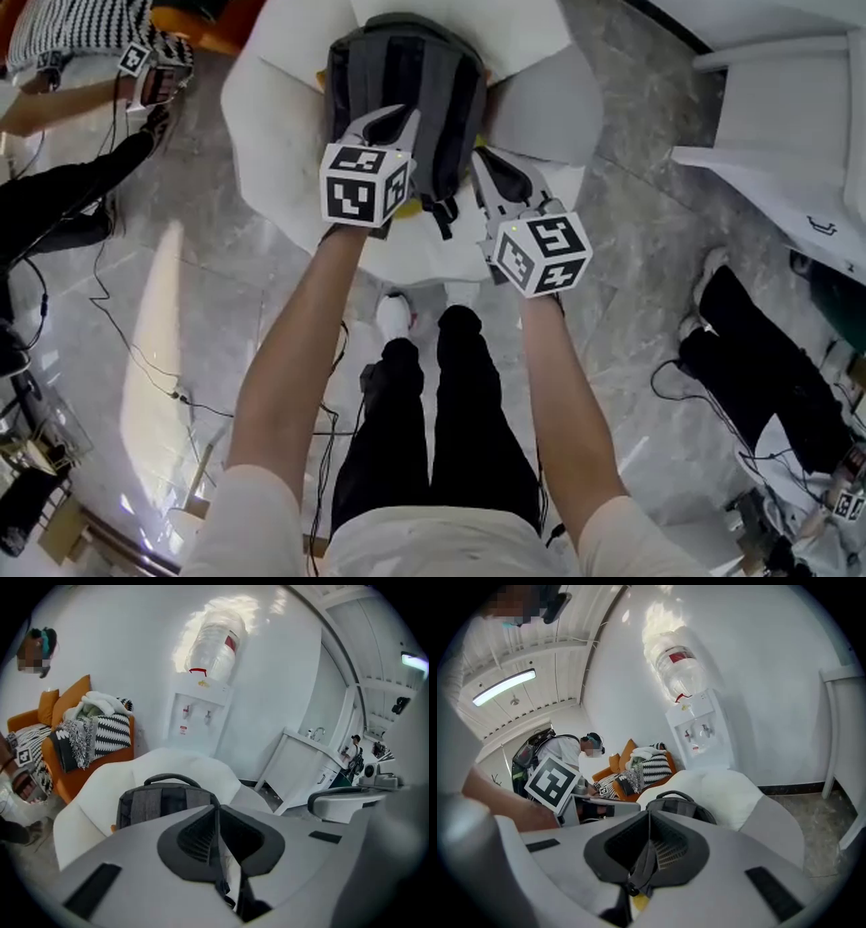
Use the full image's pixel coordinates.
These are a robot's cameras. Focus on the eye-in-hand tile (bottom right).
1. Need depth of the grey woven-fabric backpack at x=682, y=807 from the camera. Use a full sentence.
From the viewpoint of this photo, the grey woven-fabric backpack at x=682, y=807 is 11.6in away.
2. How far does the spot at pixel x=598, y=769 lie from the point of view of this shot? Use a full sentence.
Along the camera's viewing axis, the spot at pixel x=598, y=769 is 105.2in out.
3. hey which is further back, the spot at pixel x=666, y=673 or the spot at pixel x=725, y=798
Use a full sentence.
Of the spot at pixel x=666, y=673 and the spot at pixel x=725, y=798, the more remote from the camera is the spot at pixel x=666, y=673.
